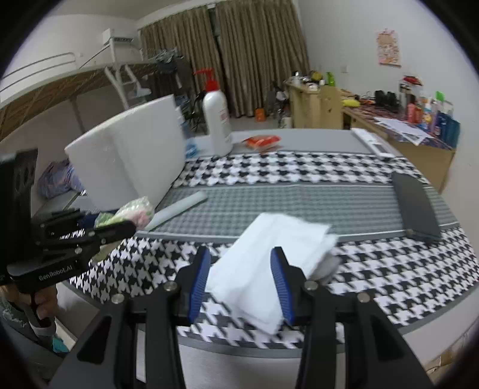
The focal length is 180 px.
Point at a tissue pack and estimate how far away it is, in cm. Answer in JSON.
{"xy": [135, 209], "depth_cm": 16.5}
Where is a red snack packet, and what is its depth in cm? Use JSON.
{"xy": [263, 141], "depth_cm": 37.9}
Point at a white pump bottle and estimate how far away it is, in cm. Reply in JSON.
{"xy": [216, 120], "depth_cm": 34.5}
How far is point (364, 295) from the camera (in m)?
0.06
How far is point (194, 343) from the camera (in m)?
0.13
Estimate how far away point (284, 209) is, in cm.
24.4
